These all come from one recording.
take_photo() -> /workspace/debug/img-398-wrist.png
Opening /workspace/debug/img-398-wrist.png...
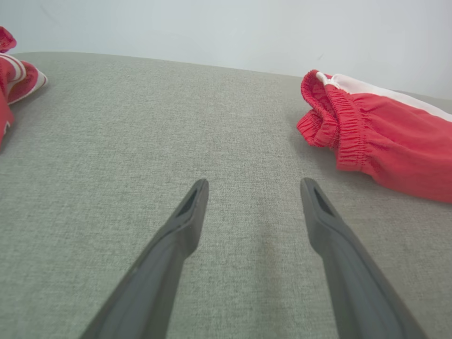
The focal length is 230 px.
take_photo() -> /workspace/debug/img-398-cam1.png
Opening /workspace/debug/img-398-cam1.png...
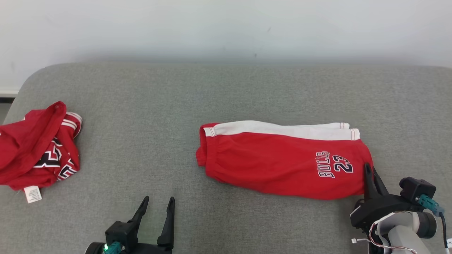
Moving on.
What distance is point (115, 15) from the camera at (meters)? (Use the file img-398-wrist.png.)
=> Point (115, 15) appears at a camera distance of 0.498 m.
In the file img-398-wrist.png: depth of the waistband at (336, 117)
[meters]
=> The waistband at (336, 117) is at a depth of 0.184 m.
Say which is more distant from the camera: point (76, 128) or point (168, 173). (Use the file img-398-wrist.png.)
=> Of point (76, 128) and point (168, 173), the more distant from the viewpoint is point (76, 128).
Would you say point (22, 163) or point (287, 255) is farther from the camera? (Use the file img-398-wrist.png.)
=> Of point (22, 163) and point (287, 255), the more distant from the viewpoint is point (22, 163).
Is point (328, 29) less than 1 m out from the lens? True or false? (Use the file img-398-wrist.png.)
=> true
